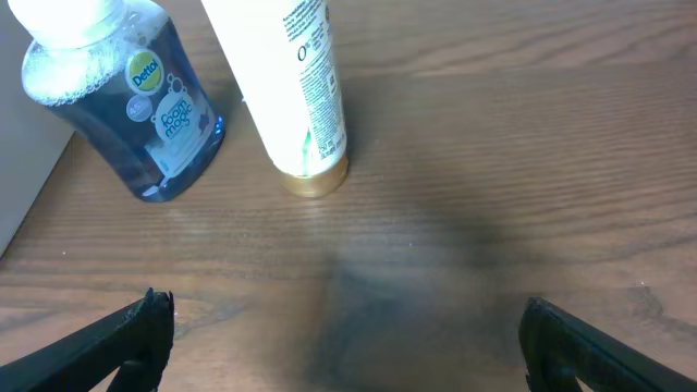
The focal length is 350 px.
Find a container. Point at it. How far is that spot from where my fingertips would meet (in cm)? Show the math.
Where the fingertips would meet: pixel (344, 324), depth ~ 9.5 cm
Container: pixel (274, 32), depth ~ 13.0 cm
Forward = object depth - fingertip depth = 13.0 - 9.5 = 3.5 cm
Right of the fingertips ~ -2.6 cm
Down from the fingertips ~ -9.5 cm
Total distance = sqrt(forward**2 + right**2 + down**2) = sqrt(3.5**2 + (-2.6)**2 + (-9.5)**2) = 10.5 cm
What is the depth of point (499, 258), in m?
0.20
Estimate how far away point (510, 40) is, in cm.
30.7
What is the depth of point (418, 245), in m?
0.21
